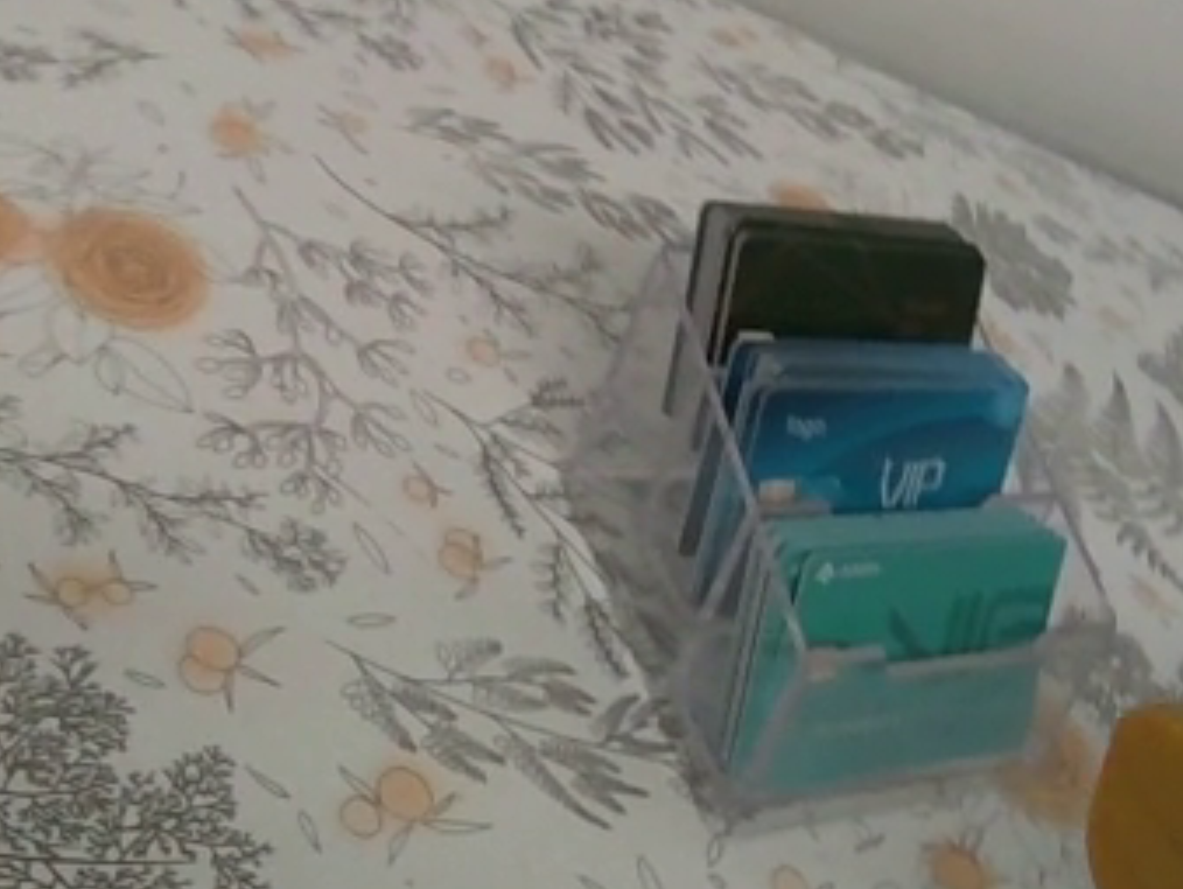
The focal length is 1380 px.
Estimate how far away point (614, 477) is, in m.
0.33
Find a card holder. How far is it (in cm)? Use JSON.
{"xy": [834, 722], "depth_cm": 29.6}
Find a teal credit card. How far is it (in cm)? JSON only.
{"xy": [936, 593], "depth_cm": 31.2}
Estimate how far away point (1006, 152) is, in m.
0.59
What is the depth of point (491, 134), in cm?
44.6
